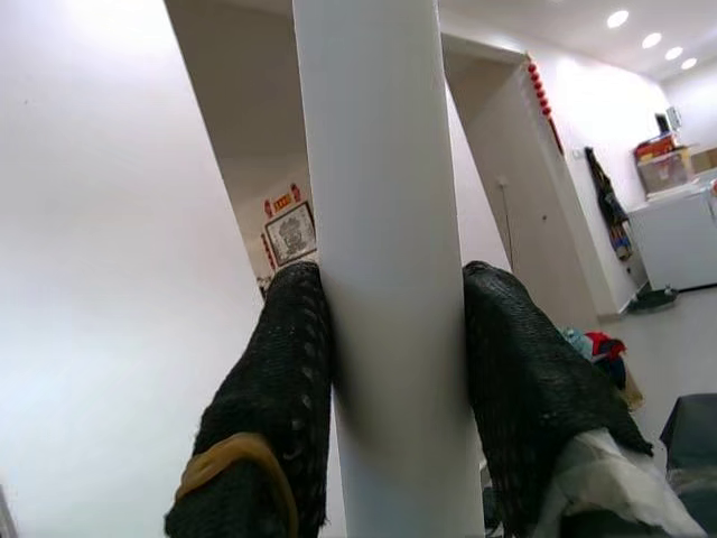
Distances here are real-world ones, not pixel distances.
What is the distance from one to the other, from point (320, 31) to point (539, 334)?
0.062 m

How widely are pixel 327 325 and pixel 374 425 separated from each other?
0.020 meters

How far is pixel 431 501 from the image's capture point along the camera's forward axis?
0.272 ft

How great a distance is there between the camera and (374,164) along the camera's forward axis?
77 mm

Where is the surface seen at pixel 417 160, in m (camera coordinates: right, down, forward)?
(0.010, -0.018, 0.078)

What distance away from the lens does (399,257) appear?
0.078 meters

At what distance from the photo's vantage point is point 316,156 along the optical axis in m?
0.082

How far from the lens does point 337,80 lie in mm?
78

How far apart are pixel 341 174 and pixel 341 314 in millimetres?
25

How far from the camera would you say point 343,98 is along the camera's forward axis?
0.256 ft

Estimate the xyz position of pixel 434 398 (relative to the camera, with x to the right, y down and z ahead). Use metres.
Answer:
(0.013, 0.024, 0.081)

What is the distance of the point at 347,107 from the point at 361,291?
1.27 inches

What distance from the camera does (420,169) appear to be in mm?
78

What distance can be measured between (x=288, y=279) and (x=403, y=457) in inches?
1.53

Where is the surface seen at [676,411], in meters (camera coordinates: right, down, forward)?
(0.464, 0.213, 0.660)

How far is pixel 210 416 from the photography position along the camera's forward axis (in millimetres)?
63

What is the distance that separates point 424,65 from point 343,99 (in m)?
0.015

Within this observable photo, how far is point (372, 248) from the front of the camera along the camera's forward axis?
7.9 cm
